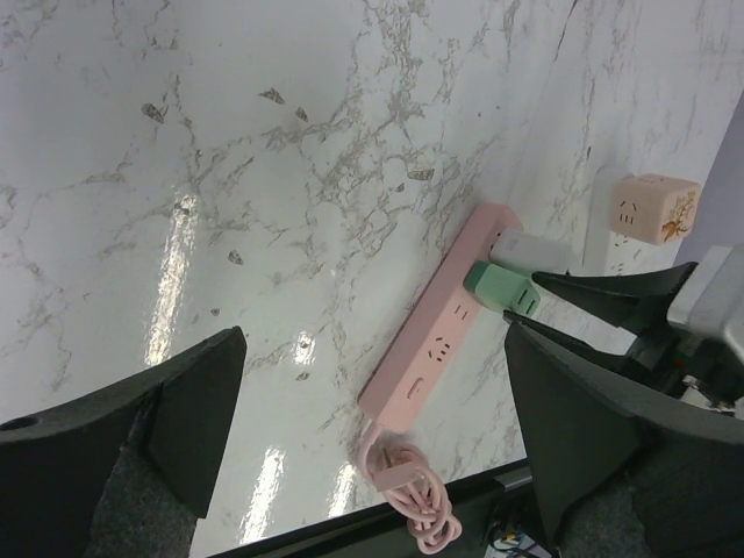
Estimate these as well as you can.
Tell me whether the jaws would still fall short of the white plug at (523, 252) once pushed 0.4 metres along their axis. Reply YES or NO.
NO

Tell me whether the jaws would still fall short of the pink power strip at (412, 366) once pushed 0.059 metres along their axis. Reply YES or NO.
YES

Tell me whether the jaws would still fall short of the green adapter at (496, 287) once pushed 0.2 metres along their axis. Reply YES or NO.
NO

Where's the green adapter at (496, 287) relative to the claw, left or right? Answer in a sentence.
Relative to the gripper, the green adapter at (496, 287) is on the right.

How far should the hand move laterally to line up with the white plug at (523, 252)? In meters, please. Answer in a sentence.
With respect to the gripper tips, the lateral displacement of the white plug at (523, 252) is 0.112 metres to the right.

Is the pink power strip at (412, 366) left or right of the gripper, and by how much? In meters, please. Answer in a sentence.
The TCP must translate sideways to align with the pink power strip at (412, 366), by 0.027 metres to the right.

